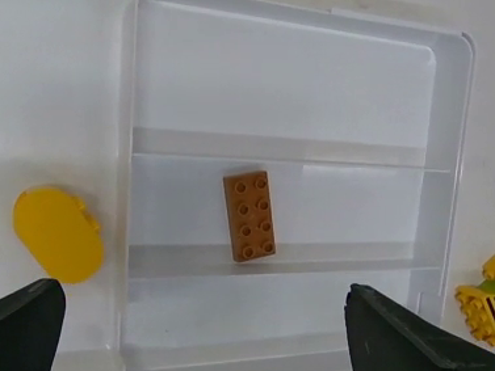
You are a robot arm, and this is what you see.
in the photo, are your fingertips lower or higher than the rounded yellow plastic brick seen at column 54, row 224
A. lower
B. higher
A.
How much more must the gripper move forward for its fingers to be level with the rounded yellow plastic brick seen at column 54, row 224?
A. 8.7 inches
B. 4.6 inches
B.
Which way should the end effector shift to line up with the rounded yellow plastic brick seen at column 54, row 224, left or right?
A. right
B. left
B.
